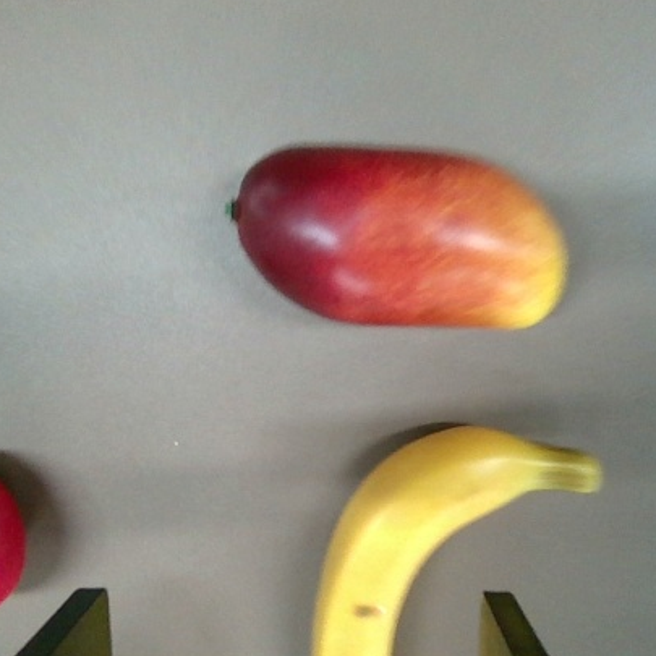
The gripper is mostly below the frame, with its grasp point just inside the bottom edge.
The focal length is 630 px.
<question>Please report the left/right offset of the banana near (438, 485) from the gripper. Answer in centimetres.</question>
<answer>right: 5.2 centimetres</answer>
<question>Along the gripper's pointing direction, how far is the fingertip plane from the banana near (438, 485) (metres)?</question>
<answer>0.088 metres</answer>
